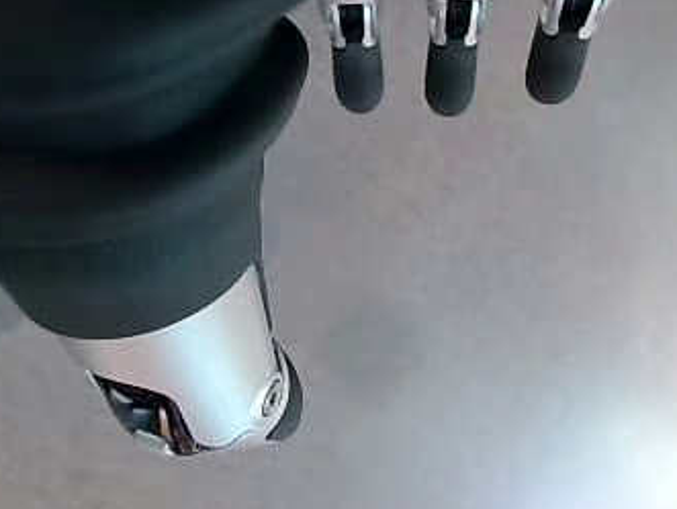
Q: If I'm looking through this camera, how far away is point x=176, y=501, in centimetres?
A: 65
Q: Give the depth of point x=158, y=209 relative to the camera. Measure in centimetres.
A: 7
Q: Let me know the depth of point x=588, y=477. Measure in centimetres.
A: 68
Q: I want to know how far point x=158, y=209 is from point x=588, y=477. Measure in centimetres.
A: 71
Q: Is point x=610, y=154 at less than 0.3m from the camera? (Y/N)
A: N.
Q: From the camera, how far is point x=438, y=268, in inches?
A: 24
